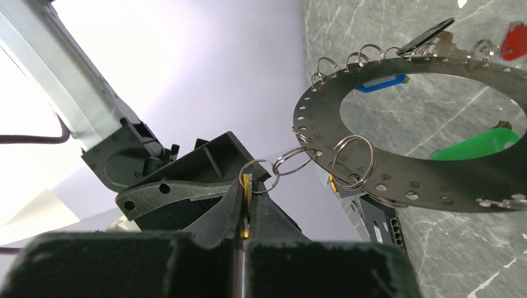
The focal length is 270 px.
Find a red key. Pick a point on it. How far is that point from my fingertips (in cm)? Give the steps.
Where the fingertips would meet: at (251, 182), depth: about 14.9 cm
Red key: at (514, 43), depth: about 22.4 cm
Forward = object depth - fingertip depth = 22.4 - 14.9 = 7.5 cm
Right of the fingertips: about 21.8 cm
Down from the fingertips: about -10.8 cm
Total distance = sqrt(forward^2 + right^2 + down^2) = sqrt(7.5^2 + 21.8^2 + (-10.8)^2) = 25.5 cm
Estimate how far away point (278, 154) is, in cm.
102.1
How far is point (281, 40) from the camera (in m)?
0.74
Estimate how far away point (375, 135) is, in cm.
49.3
